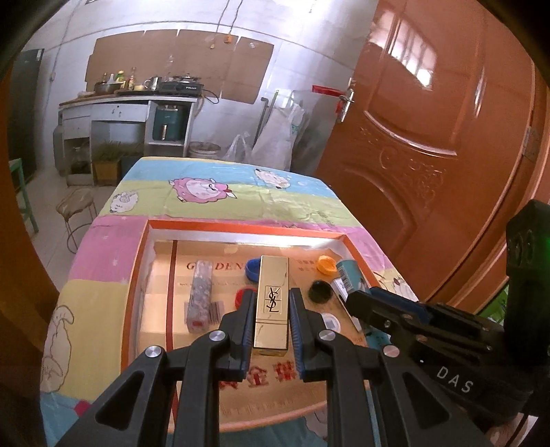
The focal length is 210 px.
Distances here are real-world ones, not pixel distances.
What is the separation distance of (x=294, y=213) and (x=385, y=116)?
24.50 inches

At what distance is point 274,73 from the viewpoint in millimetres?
1516

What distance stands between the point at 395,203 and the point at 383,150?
21.3 cm

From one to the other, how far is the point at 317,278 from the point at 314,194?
302 millimetres

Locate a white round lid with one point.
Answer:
(330,321)

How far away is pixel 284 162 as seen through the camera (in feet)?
4.562

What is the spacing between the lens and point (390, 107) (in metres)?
0.595

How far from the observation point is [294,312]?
9.8 cm

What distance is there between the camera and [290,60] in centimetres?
144.4

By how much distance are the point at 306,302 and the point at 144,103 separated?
159.5 centimetres

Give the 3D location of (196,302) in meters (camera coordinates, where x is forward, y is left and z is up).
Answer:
(0.177, 0.069, -0.056)

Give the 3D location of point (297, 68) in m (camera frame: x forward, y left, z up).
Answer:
(1.516, -0.230, 1.649)

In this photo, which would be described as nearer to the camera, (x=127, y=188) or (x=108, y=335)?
(x=108, y=335)

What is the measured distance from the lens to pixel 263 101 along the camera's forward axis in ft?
5.526

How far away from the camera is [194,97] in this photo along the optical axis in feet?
3.673

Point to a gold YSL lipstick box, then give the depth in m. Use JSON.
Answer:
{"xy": [272, 302], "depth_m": 0.111}

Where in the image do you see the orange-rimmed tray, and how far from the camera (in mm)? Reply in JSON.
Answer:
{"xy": [140, 262], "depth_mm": 192}

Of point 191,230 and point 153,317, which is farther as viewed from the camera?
point 191,230

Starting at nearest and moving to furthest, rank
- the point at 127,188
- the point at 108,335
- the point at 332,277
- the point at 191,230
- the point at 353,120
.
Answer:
the point at 108,335 < the point at 191,230 < the point at 332,277 < the point at 127,188 < the point at 353,120

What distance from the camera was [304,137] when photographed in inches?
59.02

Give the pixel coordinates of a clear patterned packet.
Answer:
(199, 292)
